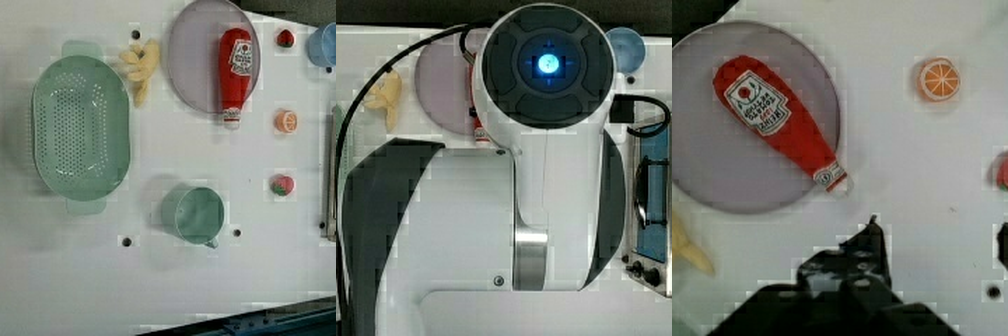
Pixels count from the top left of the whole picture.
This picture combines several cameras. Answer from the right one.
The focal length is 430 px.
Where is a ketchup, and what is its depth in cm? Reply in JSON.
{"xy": [776, 119], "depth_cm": 50.4}
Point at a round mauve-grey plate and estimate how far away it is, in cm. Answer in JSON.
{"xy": [687, 168], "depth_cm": 54.2}
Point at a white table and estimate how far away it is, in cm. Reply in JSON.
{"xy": [920, 161], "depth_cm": 55.6}
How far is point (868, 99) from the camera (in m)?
0.556
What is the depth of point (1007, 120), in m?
0.557
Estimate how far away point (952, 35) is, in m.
0.558
